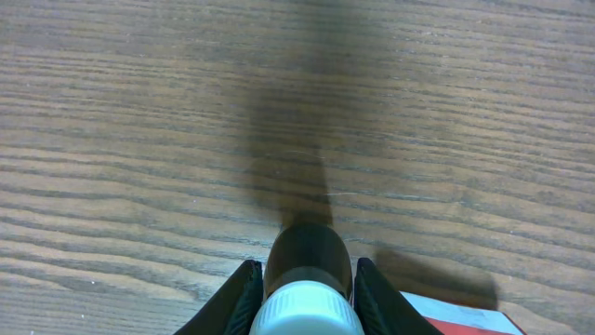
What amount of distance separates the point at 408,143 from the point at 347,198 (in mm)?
50

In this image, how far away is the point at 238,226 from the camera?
17.8cm

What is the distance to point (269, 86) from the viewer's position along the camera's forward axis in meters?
0.184

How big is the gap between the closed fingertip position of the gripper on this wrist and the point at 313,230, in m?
0.070

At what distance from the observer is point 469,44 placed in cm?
18.5

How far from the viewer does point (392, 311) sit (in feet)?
0.204

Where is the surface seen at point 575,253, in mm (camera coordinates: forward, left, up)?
(176, -163, -50)

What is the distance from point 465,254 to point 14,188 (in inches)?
10.75

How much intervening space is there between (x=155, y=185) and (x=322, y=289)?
141 mm

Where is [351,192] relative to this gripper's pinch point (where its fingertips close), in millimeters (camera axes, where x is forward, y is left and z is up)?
(84, -32, 20)

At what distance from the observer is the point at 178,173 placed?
18.1 cm

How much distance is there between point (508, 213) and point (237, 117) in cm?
17.2

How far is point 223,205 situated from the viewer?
17.9 centimetres

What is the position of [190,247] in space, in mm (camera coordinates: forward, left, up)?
(178, 65, -47)

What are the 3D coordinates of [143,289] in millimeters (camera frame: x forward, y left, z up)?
(176, 92, -72)

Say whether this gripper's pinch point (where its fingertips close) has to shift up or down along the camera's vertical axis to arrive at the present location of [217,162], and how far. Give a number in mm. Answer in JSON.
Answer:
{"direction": "up", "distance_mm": 37}

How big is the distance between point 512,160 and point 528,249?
53 mm

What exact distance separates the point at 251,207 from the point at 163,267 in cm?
6.3

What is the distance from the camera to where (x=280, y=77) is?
18.4 centimetres

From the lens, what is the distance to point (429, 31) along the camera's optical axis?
186mm

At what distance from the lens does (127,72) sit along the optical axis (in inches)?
7.29

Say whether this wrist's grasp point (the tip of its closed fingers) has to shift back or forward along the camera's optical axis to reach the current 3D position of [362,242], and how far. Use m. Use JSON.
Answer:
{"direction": "forward", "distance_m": 0.082}
